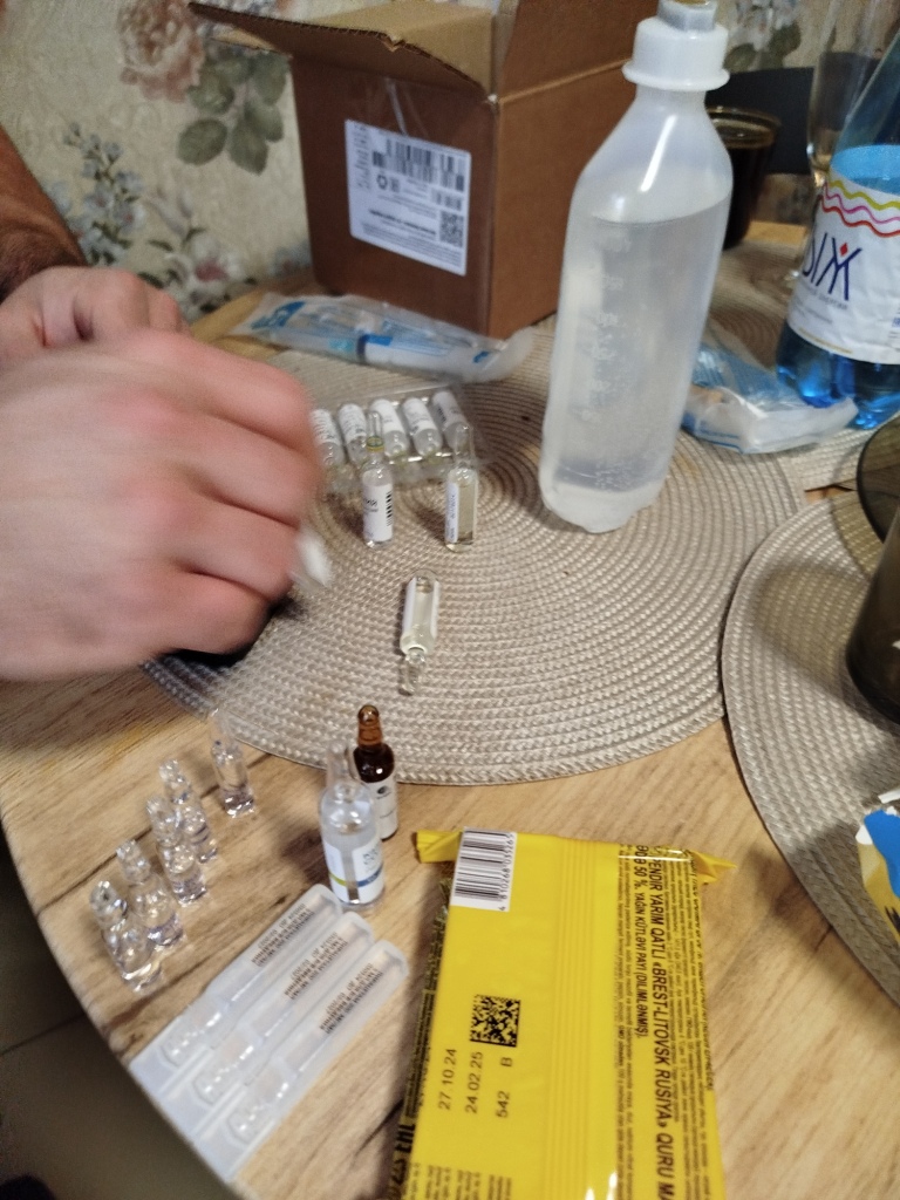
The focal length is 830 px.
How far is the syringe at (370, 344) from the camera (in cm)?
58.5
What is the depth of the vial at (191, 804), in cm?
28.5
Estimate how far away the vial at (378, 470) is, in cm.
40.8
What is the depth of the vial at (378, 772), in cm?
29.1
